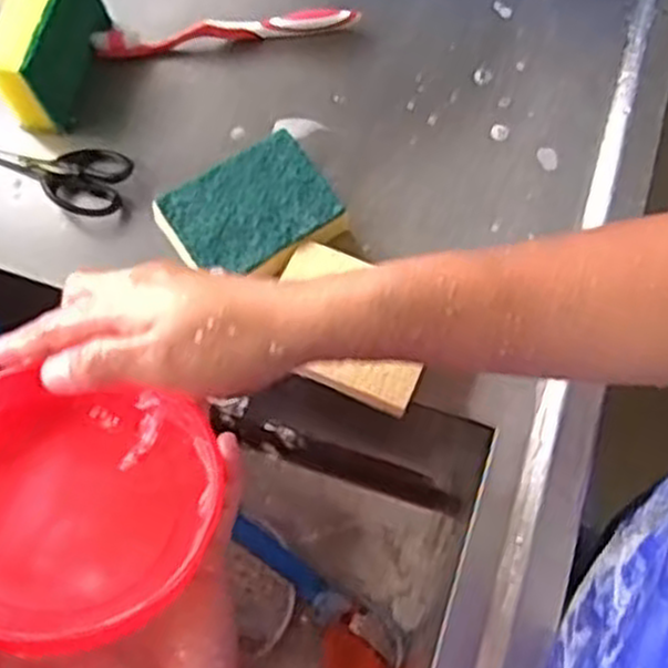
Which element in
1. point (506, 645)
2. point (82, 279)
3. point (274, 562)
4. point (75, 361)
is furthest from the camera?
point (274, 562)

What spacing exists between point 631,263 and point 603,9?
331 millimetres

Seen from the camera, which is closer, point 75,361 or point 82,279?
point 75,361

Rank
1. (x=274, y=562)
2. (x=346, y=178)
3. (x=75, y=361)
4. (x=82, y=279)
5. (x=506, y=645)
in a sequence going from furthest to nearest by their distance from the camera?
(x=274, y=562)
(x=346, y=178)
(x=506, y=645)
(x=82, y=279)
(x=75, y=361)

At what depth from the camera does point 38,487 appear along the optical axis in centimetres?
39.3

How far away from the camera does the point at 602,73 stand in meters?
0.596

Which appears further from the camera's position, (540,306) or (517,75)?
(517,75)

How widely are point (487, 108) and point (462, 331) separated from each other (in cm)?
27.1

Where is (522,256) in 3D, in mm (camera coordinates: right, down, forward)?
(84, -35, 378)

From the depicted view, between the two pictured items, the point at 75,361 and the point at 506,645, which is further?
the point at 506,645

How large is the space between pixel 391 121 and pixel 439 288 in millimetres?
255

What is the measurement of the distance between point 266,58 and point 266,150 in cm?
9.6

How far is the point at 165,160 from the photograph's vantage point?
0.583 metres

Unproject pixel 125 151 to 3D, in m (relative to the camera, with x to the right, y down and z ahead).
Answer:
(-0.140, -0.125, 0.590)

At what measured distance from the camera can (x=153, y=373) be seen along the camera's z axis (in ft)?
1.180

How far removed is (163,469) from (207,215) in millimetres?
185

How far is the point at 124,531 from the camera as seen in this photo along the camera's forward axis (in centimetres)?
39.0

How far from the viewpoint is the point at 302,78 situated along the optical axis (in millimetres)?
597

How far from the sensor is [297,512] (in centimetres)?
83.9

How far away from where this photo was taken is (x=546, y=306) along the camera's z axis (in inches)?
14.77

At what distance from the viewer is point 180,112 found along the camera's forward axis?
1.965 feet

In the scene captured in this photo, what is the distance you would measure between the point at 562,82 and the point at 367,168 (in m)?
0.156

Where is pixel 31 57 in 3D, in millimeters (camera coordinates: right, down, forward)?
(-183, -169, 531)
